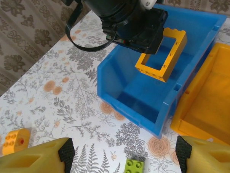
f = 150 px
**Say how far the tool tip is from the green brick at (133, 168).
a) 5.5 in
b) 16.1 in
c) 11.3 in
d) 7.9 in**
d

